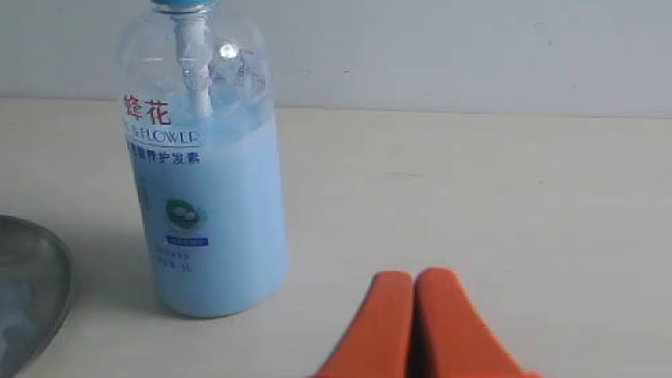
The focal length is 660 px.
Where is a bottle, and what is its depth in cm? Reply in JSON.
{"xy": [195, 77], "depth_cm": 36.1}
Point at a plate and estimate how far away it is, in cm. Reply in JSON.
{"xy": [24, 263], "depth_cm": 47.1}
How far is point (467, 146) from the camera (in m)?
0.635
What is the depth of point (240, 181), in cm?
38.8
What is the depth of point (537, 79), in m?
0.679
